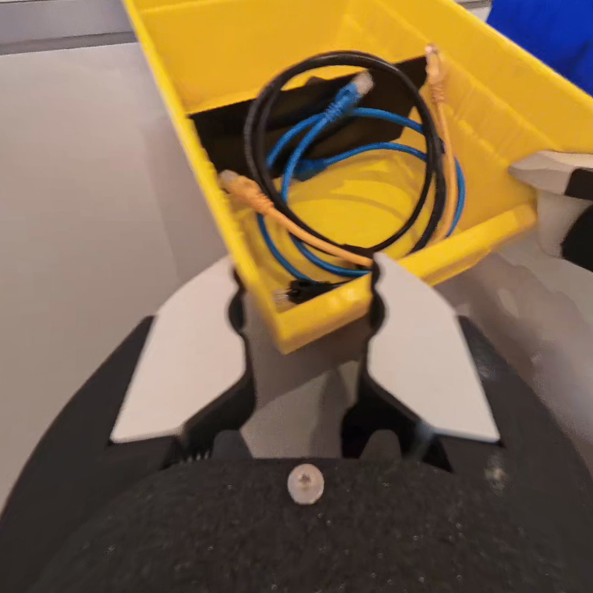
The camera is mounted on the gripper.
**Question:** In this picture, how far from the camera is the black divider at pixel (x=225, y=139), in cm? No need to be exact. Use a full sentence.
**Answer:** The depth of the black divider at pixel (x=225, y=139) is 20 cm.

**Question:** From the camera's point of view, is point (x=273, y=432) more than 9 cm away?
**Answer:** yep

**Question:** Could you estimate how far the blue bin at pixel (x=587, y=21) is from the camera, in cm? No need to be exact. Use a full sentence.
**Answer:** In this image, the depth of the blue bin at pixel (x=587, y=21) is roughly 24 cm.

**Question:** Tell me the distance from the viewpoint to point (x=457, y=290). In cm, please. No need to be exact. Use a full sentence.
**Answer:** Along the camera's viewing axis, point (x=457, y=290) is 23 cm out.

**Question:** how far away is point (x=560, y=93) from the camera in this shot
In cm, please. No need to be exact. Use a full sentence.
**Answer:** The range from the camera to point (x=560, y=93) is 16 cm.

